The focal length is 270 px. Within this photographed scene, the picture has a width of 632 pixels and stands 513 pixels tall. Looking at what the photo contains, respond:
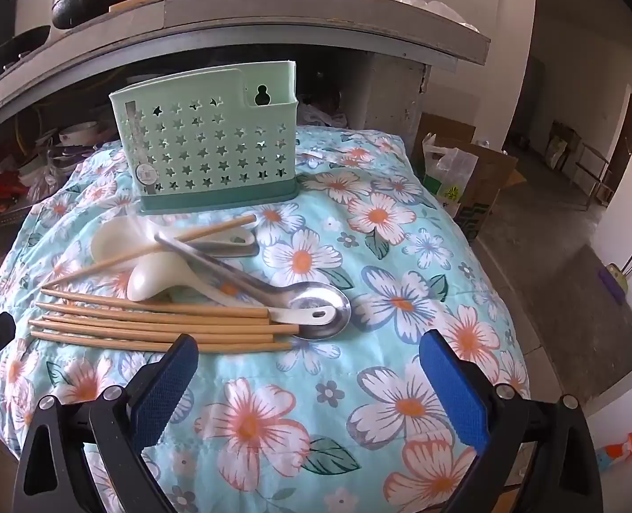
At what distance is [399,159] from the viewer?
438mm

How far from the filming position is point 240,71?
0.583 feet

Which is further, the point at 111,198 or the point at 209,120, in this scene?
the point at 111,198

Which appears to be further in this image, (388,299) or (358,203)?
(358,203)

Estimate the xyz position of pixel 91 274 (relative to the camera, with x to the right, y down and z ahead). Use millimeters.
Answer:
(-208, 16, 191)

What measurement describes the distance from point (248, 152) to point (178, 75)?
0.119 meters

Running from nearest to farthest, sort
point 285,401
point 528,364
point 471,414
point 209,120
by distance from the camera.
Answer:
1. point 471,414
2. point 285,401
3. point 209,120
4. point 528,364

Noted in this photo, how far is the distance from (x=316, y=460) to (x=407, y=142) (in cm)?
60.7

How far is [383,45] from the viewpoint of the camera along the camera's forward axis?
1.272ft

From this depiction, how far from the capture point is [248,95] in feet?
0.806

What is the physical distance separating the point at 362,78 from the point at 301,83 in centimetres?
27.6

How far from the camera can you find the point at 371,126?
521 mm

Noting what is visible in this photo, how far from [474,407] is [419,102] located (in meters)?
0.594

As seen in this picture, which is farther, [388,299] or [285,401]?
[388,299]

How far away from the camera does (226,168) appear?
24.3 centimetres

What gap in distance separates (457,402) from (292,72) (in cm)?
28.8

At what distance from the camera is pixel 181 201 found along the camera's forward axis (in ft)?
0.835

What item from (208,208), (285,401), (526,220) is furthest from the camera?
(526,220)

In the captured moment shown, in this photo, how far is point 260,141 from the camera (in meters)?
0.232

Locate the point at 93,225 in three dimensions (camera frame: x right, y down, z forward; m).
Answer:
(-0.247, -0.036, 0.230)

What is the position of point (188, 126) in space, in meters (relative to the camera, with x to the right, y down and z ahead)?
(-0.111, -0.115, 0.204)

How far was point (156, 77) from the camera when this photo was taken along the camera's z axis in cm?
62.3

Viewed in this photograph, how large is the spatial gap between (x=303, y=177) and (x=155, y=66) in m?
0.774
